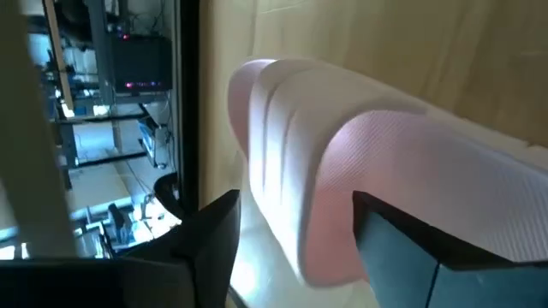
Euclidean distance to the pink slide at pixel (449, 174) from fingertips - 6.0 cm
